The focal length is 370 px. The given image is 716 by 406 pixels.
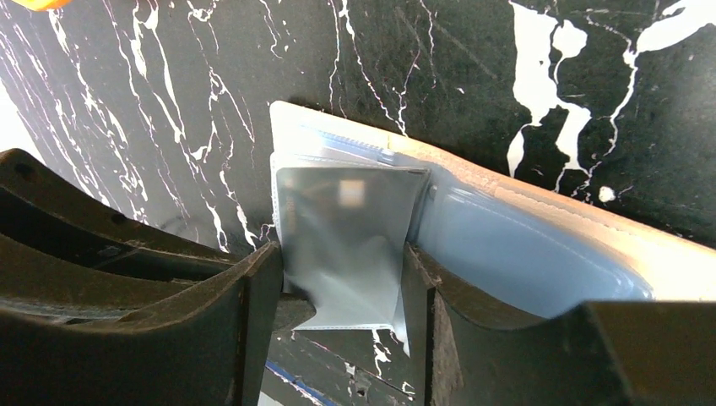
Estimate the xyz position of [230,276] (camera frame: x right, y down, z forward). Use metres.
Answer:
(-0.036, 0.020, 0.103)

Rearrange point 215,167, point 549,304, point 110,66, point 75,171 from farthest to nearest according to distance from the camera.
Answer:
1. point 75,171
2. point 110,66
3. point 215,167
4. point 549,304

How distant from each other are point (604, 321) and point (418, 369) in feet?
0.289

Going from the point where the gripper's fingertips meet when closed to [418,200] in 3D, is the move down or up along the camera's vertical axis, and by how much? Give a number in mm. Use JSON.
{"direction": "up", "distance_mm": 20}

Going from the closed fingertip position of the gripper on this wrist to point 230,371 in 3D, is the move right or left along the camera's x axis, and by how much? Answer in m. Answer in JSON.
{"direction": "left", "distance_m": 0.023}

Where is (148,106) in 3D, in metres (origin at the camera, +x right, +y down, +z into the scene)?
(-0.137, -0.065, 0.236)

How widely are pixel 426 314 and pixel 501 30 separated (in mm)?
80

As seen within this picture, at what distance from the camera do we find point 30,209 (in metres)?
0.118

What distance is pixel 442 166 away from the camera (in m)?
0.124

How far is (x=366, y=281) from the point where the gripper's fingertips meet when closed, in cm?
1.7

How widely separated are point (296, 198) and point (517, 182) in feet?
0.238

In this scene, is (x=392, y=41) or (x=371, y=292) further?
(x=371, y=292)

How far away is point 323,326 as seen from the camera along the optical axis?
6.30 inches

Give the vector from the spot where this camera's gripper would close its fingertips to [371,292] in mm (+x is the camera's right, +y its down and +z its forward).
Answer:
(13, 18, 4)

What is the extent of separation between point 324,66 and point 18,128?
53.2 cm

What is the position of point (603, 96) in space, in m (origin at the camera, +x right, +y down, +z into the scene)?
(0.062, -0.028, 0.092)

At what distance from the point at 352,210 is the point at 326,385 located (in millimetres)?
197

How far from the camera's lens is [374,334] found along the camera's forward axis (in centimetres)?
20.2

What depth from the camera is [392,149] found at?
13.4 centimetres

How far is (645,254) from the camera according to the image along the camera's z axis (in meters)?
0.097

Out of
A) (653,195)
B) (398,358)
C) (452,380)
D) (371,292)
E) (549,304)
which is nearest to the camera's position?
(452,380)

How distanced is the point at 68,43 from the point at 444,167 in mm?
296

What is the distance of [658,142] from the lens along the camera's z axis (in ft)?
0.295

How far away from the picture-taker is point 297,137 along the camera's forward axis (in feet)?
0.519

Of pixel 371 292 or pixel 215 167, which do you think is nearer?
pixel 371 292

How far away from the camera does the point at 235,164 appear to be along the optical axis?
0.677 ft

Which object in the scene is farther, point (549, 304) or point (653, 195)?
point (549, 304)
